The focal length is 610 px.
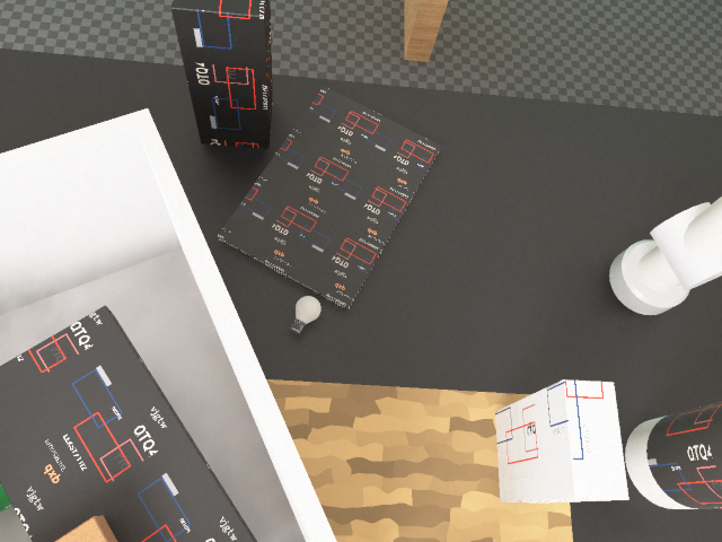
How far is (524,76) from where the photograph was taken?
1.632 m

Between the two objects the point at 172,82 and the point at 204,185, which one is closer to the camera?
the point at 204,185

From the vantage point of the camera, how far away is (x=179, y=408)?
58.6cm

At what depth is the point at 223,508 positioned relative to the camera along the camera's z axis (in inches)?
18.12

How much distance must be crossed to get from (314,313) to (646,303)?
1.163 ft

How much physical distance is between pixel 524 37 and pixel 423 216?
3.939 feet

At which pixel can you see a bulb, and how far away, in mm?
(305, 313), 614 mm

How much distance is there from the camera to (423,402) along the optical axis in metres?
0.618

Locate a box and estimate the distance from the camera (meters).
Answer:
[228, 68], 0.577 meters

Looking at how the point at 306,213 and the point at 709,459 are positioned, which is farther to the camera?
the point at 306,213

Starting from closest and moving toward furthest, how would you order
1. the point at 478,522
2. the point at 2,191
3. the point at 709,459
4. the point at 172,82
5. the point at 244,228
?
the point at 2,191 → the point at 709,459 → the point at 478,522 → the point at 244,228 → the point at 172,82

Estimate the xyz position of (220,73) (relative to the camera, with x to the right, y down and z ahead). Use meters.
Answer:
(-0.134, -0.188, 0.585)

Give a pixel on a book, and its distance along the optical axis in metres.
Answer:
[331,197], 0.680 metres

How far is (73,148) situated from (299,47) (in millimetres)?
1245

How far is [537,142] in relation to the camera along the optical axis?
0.752 metres

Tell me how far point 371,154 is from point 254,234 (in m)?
0.167

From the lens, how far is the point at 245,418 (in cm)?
58.9

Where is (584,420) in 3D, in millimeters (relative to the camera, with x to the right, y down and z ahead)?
(168, 112, 460)

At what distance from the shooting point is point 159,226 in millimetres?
585

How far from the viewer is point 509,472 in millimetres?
572
